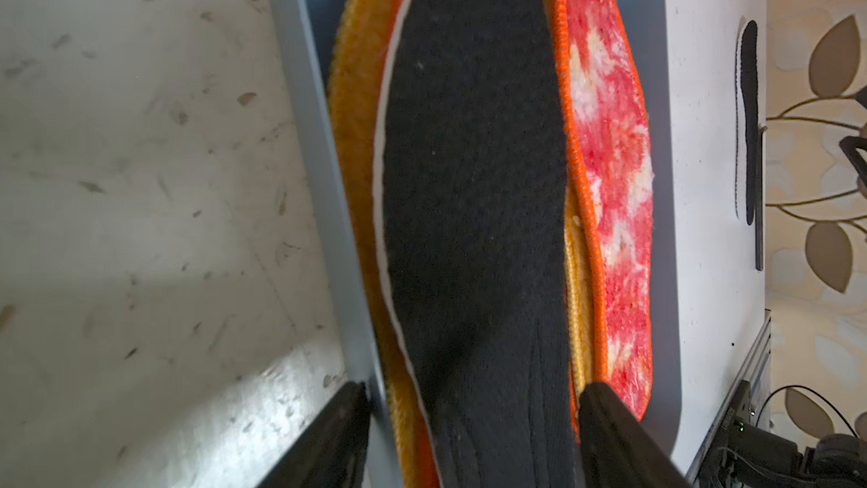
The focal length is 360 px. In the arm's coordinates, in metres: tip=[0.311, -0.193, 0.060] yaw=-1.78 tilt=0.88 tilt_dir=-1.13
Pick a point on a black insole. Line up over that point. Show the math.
Black insole: pixel (473, 157)
Where the gripper would land: (387, 347)
Gap right in the picture ~ -0.001 m
Gap up in the picture ~ 0.060 m
Picture right, in the arm's axes = (cos(yaw), sin(yaw)) = (cos(-1.78), sin(-1.78)) = (-0.208, -0.978)
Picture up, in the arm's axes = (-sin(yaw), cos(yaw)) = (0.978, -0.208)
Move = gap right * picture right + gap up * picture up = -0.001 * (-0.208, -0.978) + 0.060 * (0.978, -0.208) = (0.059, -0.012) m
New position = tip + move = (0.311, -0.193) + (0.059, -0.012) = (0.370, -0.205) m
Length of the move = sqrt(0.059**2 + (-0.012)**2) = 0.060 m
Lined up to begin with (within 0.02 m)? 0.060 >= 0.02, so no
